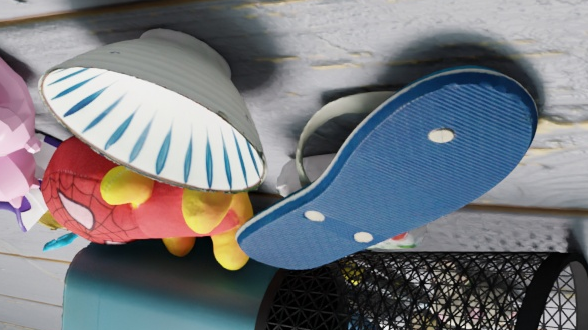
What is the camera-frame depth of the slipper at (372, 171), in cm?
67.0
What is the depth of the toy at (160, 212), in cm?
87.5
